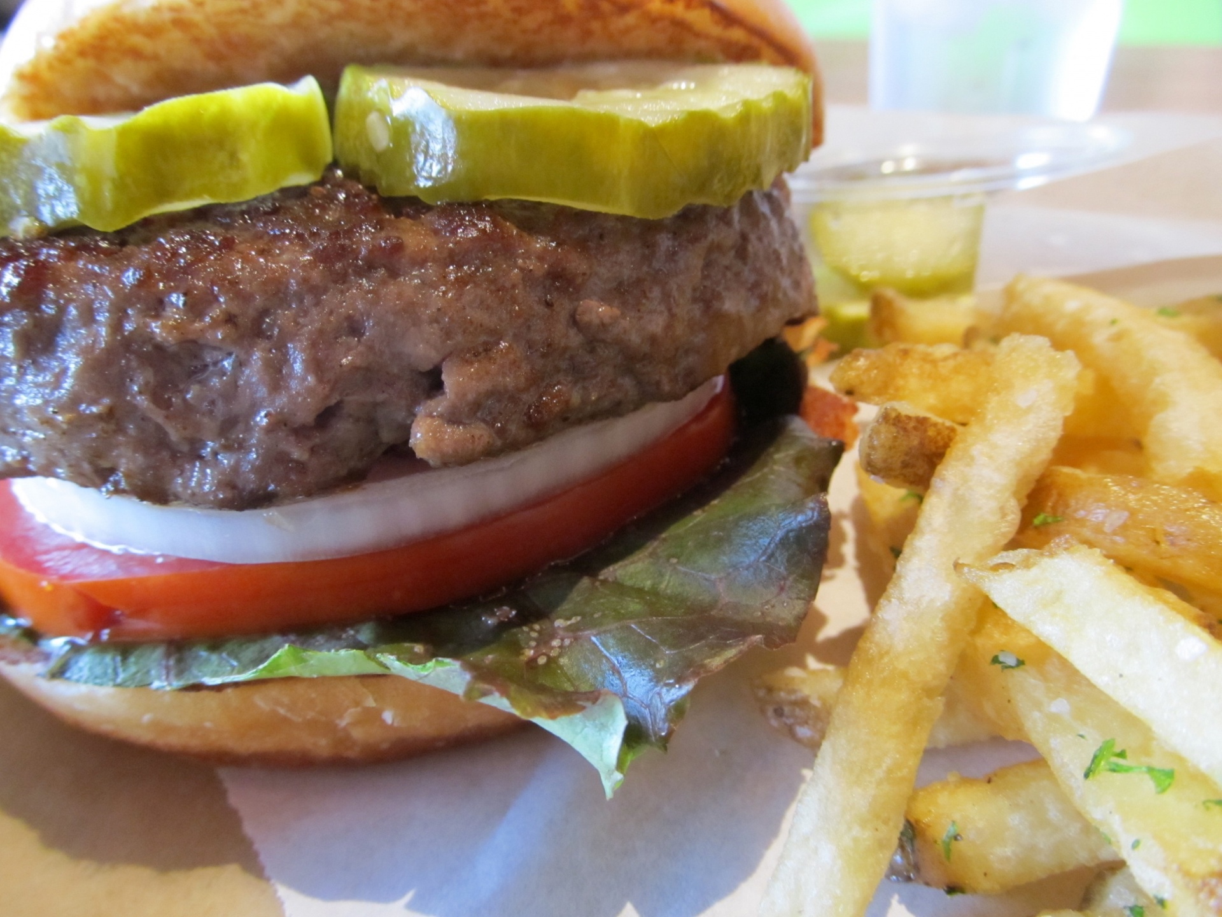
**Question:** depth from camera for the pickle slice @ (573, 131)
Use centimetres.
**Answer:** Approximately 12.4 centimetres.

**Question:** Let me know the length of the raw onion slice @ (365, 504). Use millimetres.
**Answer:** Approximately 75 millimetres.

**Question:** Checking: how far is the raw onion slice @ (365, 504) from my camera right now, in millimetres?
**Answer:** Approximately 136 millimetres.

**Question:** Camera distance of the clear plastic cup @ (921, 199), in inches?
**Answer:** Approximately 9.9 inches.

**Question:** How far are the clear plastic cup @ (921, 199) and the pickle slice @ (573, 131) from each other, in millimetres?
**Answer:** Approximately 144 millimetres.

